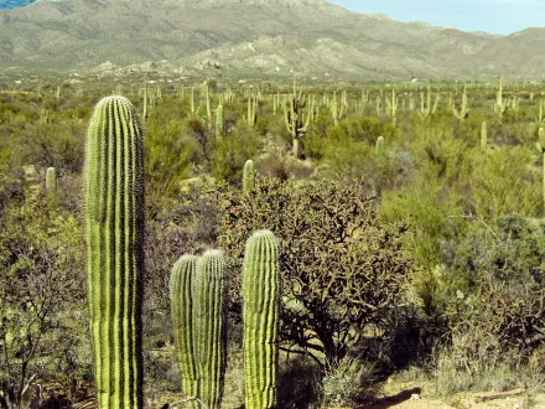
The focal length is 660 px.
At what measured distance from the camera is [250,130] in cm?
2793

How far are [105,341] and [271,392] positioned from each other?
5.77ft

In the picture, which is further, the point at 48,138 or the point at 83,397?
the point at 48,138

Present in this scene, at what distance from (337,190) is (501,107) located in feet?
108

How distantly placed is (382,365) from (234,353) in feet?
7.11

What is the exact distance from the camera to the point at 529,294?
8.35 meters

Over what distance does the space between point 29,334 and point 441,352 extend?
516 centimetres

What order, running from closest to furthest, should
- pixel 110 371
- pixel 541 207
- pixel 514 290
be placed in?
1. pixel 110 371
2. pixel 514 290
3. pixel 541 207

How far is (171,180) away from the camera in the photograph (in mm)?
16215

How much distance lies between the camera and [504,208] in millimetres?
14050

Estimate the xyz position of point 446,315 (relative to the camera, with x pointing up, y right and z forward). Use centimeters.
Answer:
(-151, 237, 887)

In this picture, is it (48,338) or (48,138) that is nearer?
(48,338)

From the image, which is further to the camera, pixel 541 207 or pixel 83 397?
pixel 541 207

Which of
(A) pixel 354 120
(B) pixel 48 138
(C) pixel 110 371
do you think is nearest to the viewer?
(C) pixel 110 371

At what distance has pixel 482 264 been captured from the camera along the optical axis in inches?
375

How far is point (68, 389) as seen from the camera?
8313 mm

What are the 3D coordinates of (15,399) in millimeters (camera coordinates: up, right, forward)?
(-2215, -2915, 7557)

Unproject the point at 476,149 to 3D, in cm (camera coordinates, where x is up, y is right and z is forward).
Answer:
(175, 648, 2066)

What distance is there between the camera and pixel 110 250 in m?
5.52

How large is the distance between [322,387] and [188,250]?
3.96m

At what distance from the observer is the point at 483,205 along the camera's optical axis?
47.5ft

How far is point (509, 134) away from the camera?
31.4 meters

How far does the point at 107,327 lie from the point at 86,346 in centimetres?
359
